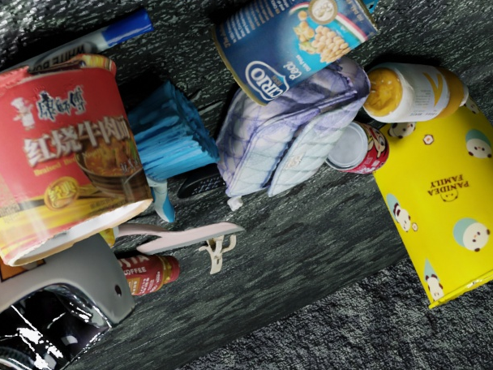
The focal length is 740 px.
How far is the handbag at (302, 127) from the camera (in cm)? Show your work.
Opposite edges: (216, 141), (369, 93)
Real size ≈ 17.0 cm
Apparent size = √((369 - 216)² + (141 - 93)²) = 160 px
Distance = focal length × real size / apparent size = 740 × 17.0 / 160 = 78.6 cm
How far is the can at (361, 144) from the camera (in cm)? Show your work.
Opposite edges: (369, 125), (340, 171)
Real size ≈ 7.2 cm
Apparent size = √((369 - 340)² + (171 - 125)²) = 54 px
Distance = focal length × real size / apparent size = 740 × 7.2 / 54 = 98.7 cm
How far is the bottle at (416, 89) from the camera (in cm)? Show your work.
Opposite edges: (369, 93), (468, 93)
Real size ≈ 11.8 cm
Apparent size = 468 - 369 = 99 px
Distance = focal length × real size / apparent size = 740 × 11.8 / 99 = 88.2 cm
